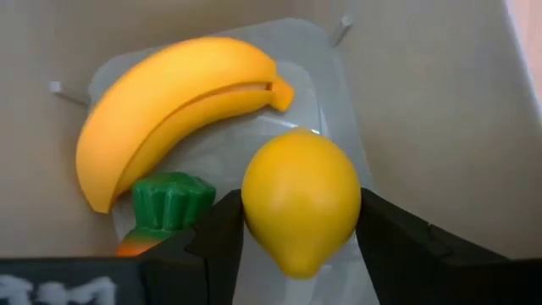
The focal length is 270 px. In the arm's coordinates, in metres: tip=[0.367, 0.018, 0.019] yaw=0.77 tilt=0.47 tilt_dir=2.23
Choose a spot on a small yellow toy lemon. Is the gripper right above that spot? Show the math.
Small yellow toy lemon: at (301, 187)
Where the gripper would land: (299, 200)
Offset right in the image ≈ -0.003 m
Offset up in the image ≈ 0.006 m
Image right, in the arm's axes = (cos(yaw), sin(yaw)) = (cos(0.77), sin(0.77)) = (0.718, 0.696)
Image up, in the arm's axes = (-sin(yaw), cos(yaw)) = (-0.696, 0.718)
Move = offset right × image right + offset up × image up = -0.003 × (0.718, 0.696) + 0.006 × (-0.696, 0.718) = (-0.006, 0.002) m
New position = tip + move = (0.367, 0.018) + (-0.006, 0.002) = (0.361, 0.020) m
Length of the move = √((-0.006)² + 0.002²) = 0.006 m
Lined up (within 0.02 m)? 0.006 < 0.02, so yes
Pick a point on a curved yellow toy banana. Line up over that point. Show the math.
Curved yellow toy banana: at (207, 80)
Where the gripper would land: (299, 200)
Offset right in the image ≈ -0.035 m
Offset up in the image ≈ 0.044 m
Image right, in the arm's axes = (cos(yaw), sin(yaw)) = (cos(0.77), sin(0.77)) = (0.718, 0.696)
Image up, in the arm's axes = (-sin(yaw), cos(yaw)) = (-0.696, 0.718)
Move = offset right × image right + offset up × image up = -0.035 × (0.718, 0.696) + 0.044 × (-0.696, 0.718) = (-0.056, 0.007) m
New position = tip + move = (0.367, 0.018) + (-0.056, 0.007) = (0.311, 0.025) m
Length of the move = √((-0.056)² + 0.007²) = 0.056 m
Already lined up (within 0.02 m)? 0.056 ≥ 0.02, so no
